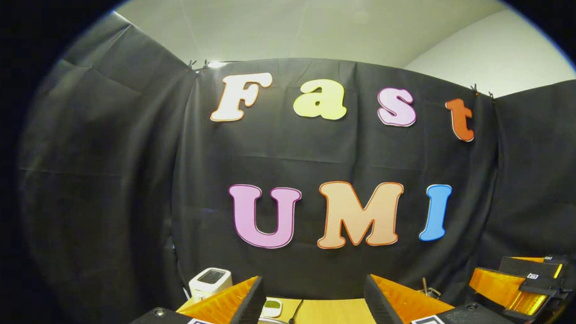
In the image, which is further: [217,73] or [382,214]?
[217,73]

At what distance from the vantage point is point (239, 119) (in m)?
0.85

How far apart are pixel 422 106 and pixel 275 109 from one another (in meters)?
0.65

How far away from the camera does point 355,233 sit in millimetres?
705

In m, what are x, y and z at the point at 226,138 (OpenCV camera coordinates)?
(-0.268, -0.119, 0.841)

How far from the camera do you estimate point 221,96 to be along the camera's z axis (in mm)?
884

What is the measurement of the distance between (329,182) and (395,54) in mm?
2010

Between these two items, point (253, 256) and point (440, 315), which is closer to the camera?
point (440, 315)

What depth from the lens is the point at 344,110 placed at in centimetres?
77.8

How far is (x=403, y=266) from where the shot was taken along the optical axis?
2.188 ft

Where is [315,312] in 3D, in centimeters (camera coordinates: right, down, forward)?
(9.0, 68.3, 58.6)

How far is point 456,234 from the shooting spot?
61.5 centimetres

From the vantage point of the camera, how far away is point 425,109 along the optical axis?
72.1 centimetres

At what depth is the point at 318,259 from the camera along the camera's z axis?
28.45 inches

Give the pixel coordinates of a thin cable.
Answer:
[293,318]

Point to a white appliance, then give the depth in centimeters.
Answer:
[210,282], 59.5 centimeters

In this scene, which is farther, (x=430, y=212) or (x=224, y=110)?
(x=224, y=110)

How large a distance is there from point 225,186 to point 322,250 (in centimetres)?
50.1

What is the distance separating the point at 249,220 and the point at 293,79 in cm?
71.9
